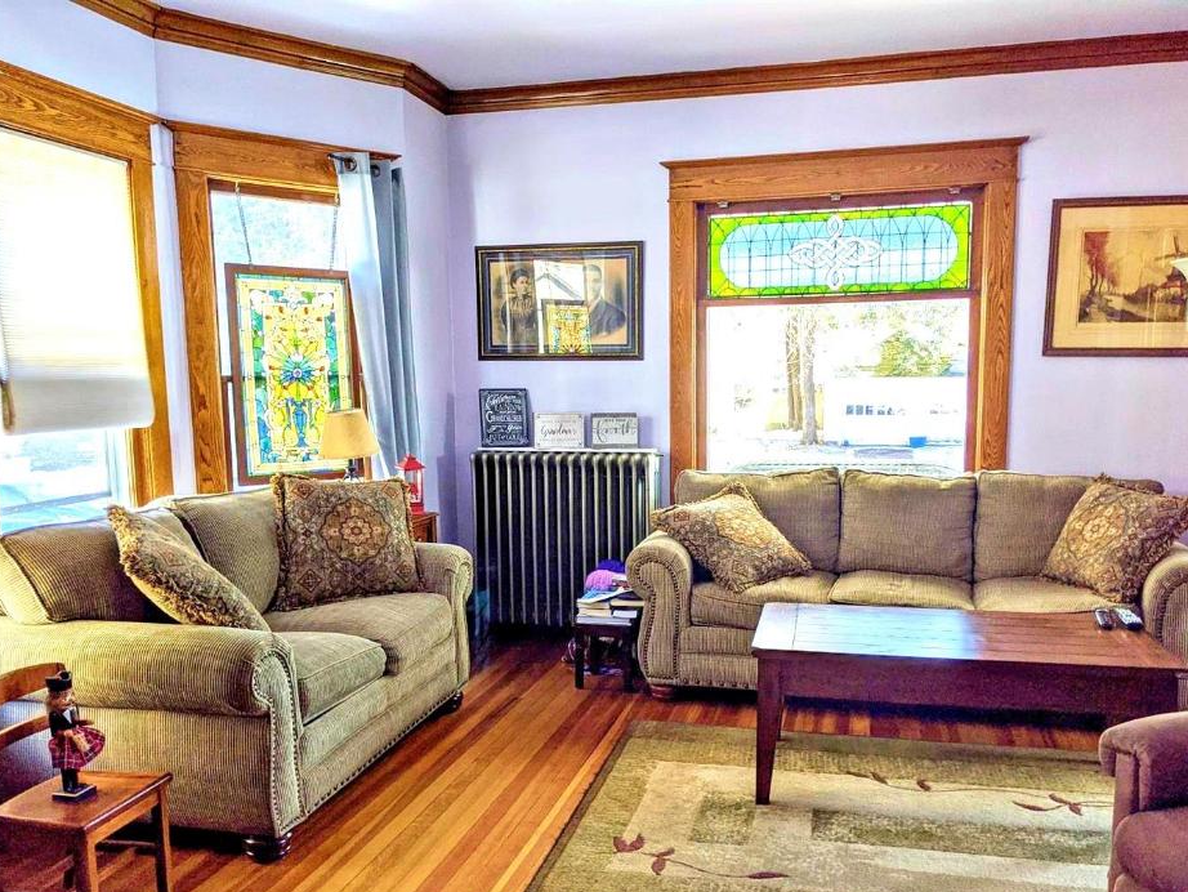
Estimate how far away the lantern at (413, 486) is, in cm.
465.9
